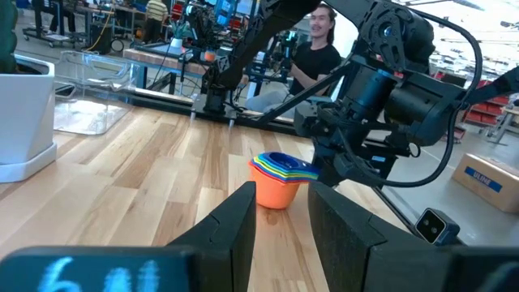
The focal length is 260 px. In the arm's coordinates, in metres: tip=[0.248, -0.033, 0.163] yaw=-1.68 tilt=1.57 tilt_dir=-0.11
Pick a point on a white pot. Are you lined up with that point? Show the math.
White pot: at (27, 146)
Going straight down, the gripper lands: below the image
Error right in the image ≈ -0.289 m
Error up in the image ≈ 0.214 m
Image right, in the arm's axes = (cos(yaw), sin(yaw)) = (cos(-1.68), sin(-1.68)) = (-0.109, -0.994)
Image up, in the arm's axes = (-sin(yaw), cos(yaw)) = (0.994, -0.109)
Move = error right × image right + error up × image up = -0.289 × (-0.109, -0.994) + 0.214 × (0.994, -0.109) = (0.244, 0.264) m
Goal = tip + move = (0.248, -0.033) + (0.244, 0.264) = (0.492, 0.231) m
Length of the move = √(0.244² + 0.264²) = 0.359 m
Lined up (within 0.02 m)? 0.359 ≥ 0.02, so no
